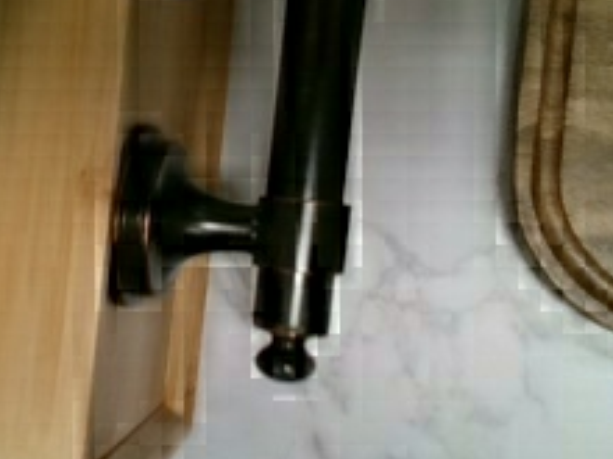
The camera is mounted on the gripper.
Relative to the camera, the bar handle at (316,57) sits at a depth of 0.227 meters.
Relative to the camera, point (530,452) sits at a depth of 0.312 meters.
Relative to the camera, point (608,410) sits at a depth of 0.310 meters.
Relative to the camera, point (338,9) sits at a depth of 0.226 meters.
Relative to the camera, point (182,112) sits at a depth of 0.267 meters.
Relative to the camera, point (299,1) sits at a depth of 0.229 meters.
